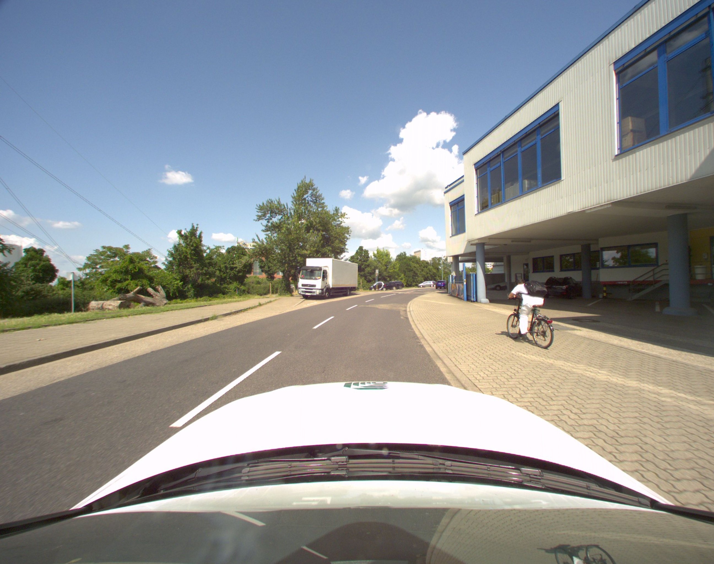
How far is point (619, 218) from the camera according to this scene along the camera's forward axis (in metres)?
12.9

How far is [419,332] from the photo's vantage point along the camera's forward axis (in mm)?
8405

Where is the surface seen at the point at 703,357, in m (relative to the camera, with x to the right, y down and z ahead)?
(6.40, 1.42, 5.02)

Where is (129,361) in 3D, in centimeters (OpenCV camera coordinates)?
(-443, 153, 509)

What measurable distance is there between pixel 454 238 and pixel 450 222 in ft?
6.13

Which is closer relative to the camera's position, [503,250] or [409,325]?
[409,325]

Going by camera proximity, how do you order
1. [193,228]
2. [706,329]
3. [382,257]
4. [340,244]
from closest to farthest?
[706,329]
[340,244]
[193,228]
[382,257]

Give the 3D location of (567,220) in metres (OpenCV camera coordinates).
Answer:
(10.10, -2.90, 13.10)

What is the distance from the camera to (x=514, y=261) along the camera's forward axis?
31.0 meters

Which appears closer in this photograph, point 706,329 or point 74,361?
point 74,361

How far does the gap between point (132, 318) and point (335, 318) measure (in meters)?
7.88

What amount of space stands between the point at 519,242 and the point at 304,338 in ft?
56.7

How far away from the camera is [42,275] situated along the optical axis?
34.0 metres

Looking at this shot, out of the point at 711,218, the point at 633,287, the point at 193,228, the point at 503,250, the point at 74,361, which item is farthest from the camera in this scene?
the point at 193,228

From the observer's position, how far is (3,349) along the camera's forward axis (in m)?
5.47

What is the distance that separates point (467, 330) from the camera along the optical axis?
8379mm

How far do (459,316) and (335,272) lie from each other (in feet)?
47.0

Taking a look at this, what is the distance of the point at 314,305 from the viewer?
59.6 ft

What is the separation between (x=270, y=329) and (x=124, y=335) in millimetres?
3680

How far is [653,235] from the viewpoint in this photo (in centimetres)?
1735

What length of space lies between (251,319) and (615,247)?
23.9 metres

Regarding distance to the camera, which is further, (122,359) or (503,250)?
(503,250)

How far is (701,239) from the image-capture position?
53.3ft
